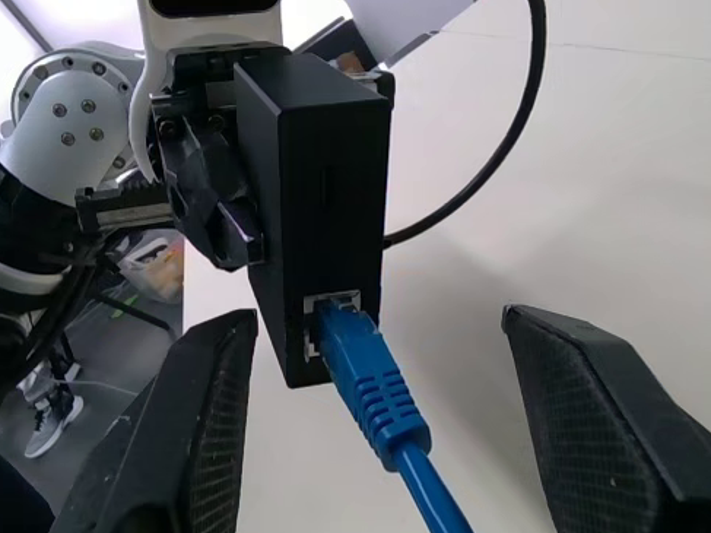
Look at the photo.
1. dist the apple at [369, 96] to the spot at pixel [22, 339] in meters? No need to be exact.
This photo doesn't show any apple.
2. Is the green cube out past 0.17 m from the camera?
I don't see a green cube.
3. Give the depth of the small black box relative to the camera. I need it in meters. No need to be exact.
Maybe 0.11 m.
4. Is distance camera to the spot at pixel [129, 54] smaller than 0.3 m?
Yes
